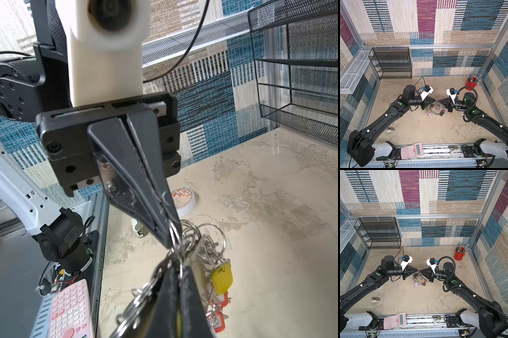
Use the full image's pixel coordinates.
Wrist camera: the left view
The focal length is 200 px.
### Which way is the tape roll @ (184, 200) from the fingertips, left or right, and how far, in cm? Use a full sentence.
Seen from the wrist camera, the tape roll @ (184, 200) is offset from the fingertips by 2.2 cm right.

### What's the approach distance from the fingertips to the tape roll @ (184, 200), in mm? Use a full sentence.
The axial distance from the jaws to the tape roll @ (184, 200) is 385 mm.

